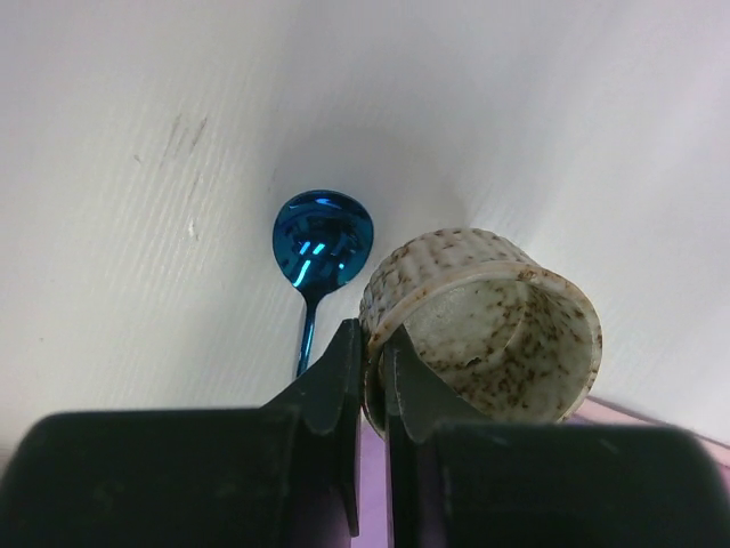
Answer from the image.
What's farther from the viewpoint: the spot at pixel (x=84, y=288) or the spot at pixel (x=31, y=41)? -> spot at pixel (x=84, y=288)
What's the z-distance of the spot at pixel (x=32, y=281) from the camera in cm? Leave out the unit. -> 18.2
Camera distance of the spot at pixel (x=453, y=243) in cm? Leave out the unit. -> 13.5
Need the farther of the spot at pixel (x=411, y=373) and the spot at pixel (x=434, y=58) from the camera. -> spot at pixel (x=434, y=58)
Given 7 cm, is the spot at pixel (x=578, y=292) nearer the camera than that? -> no
